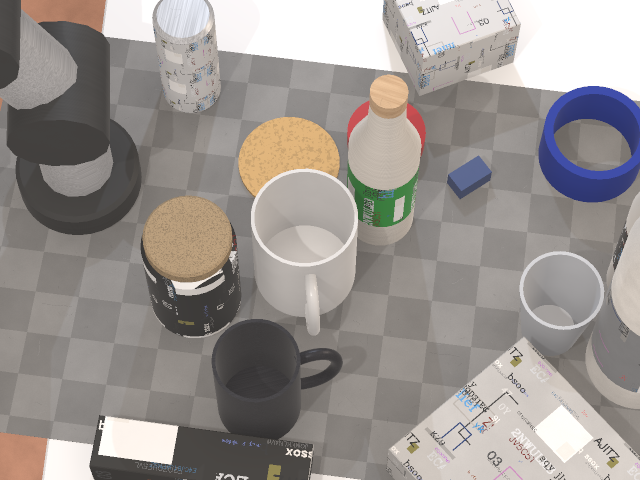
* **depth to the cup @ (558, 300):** 5.4 feet.
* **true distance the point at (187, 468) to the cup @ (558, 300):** 1.2 feet.
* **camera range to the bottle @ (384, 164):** 5.1 feet.
